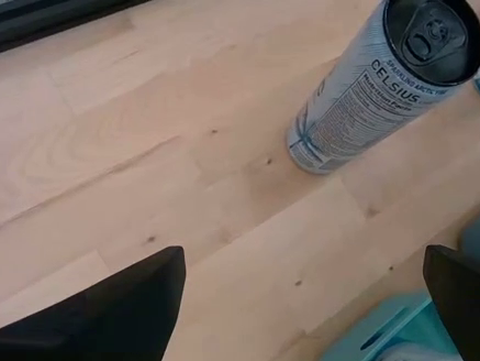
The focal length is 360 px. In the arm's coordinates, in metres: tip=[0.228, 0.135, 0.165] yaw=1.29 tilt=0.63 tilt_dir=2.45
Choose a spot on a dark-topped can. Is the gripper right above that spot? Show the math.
Dark-topped can: at (382, 84)
Where the gripper would land: (227, 275)
Offset right in the picture ≈ 0.052 m
Offset up in the picture ≈ 0.087 m
Picture right, in the arm's axes = (cos(yaw), sin(yaw)) = (cos(1.29), sin(1.29)) = (0.277, 0.961)
Picture up, in the arm's axes = (-sin(yaw), cos(yaw)) = (-0.961, 0.277)
Move = offset right × picture right + offset up × picture up = 0.052 × (0.277, 0.961) + 0.087 × (-0.961, 0.277) = (-0.069, 0.074) m
New position = tip + move = (0.228, 0.135) + (-0.069, 0.074) = (0.159, 0.209) m
Length of the move = √((-0.069)² + 0.074²) = 0.101 m
Lined up (within 0.02 m)? 0.101 ≥ 0.02, so no
